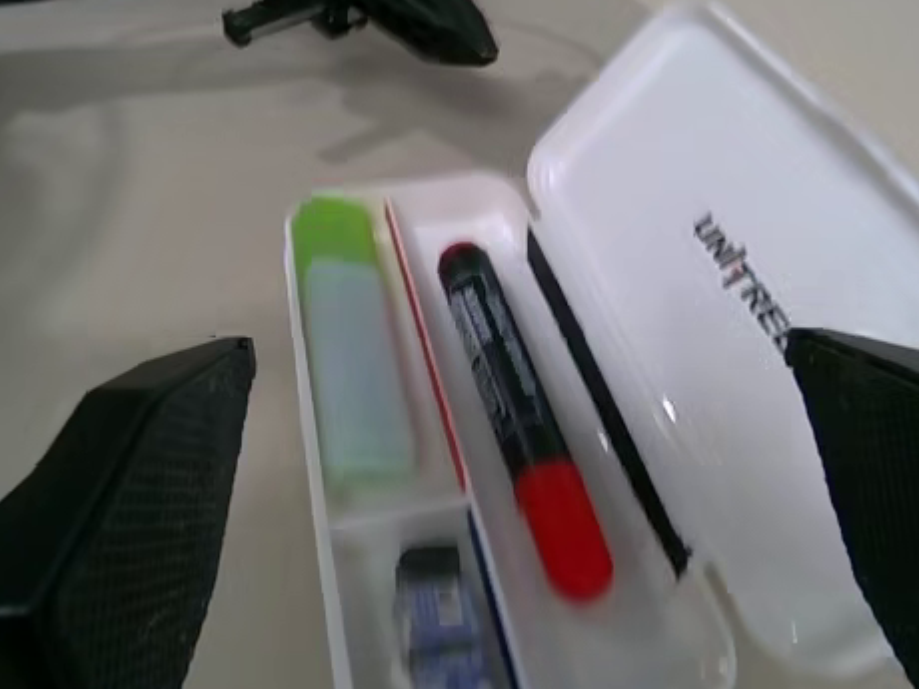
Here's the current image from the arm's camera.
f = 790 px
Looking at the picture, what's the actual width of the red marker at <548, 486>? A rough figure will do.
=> 2 centimeters
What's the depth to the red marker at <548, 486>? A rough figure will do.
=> 22 centimeters
